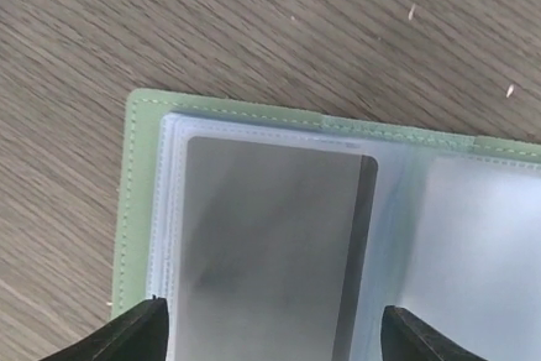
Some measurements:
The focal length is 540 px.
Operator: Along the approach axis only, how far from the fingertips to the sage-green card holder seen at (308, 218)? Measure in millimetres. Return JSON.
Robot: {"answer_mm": 24}
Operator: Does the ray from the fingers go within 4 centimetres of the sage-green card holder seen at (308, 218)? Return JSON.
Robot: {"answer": true}
